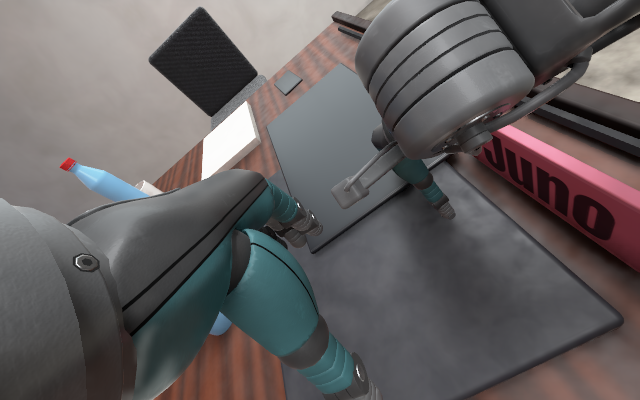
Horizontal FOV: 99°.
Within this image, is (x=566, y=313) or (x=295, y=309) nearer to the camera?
(x=295, y=309)

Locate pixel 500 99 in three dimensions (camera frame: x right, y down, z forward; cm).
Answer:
(8.0, -4.4, 12.1)

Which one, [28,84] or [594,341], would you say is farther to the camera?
[28,84]

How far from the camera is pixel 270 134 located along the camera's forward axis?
2.399 feet

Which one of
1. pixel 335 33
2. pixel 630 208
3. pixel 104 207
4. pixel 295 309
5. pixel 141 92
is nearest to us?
pixel 104 207

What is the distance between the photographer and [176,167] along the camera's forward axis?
1119mm

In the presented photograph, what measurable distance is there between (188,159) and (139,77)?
89.26 inches

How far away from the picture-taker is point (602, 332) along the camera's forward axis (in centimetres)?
22.1

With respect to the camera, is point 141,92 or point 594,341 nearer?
point 594,341

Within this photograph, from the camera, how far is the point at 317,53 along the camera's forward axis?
0.922 meters

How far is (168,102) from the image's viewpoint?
288.2cm

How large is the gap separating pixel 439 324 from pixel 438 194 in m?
0.137

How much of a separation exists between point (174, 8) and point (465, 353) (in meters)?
3.199

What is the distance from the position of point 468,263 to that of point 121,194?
0.887 m

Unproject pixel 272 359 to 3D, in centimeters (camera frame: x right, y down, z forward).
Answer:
(-6.8, 22.8, 39.1)

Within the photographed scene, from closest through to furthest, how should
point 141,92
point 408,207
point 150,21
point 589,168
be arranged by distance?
point 589,168, point 408,207, point 150,21, point 141,92

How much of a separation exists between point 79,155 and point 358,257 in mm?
3725

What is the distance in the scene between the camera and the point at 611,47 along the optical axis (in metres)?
1.141

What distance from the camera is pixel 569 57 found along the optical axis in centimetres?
12.9

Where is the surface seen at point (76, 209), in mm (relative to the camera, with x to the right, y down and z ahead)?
(-2940, 115, 3301)

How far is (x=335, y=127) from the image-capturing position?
22.59 inches

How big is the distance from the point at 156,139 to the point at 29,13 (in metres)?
1.299

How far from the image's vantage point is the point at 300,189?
1.727 ft
